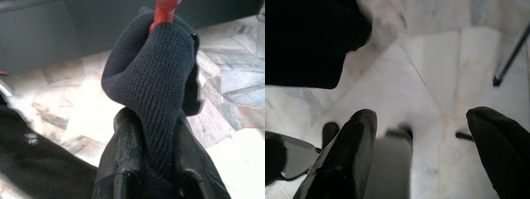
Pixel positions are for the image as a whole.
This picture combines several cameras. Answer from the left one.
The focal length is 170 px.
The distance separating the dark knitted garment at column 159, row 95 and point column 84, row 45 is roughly 1020 millimeters.
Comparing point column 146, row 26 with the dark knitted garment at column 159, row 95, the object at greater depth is point column 146, row 26.
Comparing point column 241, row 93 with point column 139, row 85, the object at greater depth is point column 241, row 93.
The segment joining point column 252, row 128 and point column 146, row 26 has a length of 998 millimeters.
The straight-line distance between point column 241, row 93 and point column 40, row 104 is 1266 millimeters.
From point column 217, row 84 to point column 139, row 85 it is 1137 millimeters.
